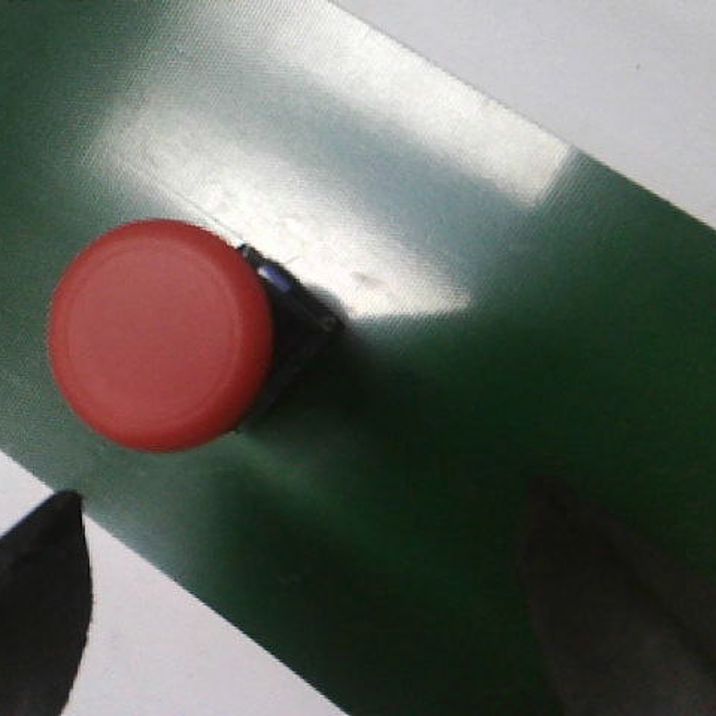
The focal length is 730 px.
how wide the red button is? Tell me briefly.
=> roughly 3.2 cm
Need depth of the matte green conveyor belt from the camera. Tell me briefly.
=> It's about 17.8 cm away.
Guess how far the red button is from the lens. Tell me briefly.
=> Around 10.0 cm.
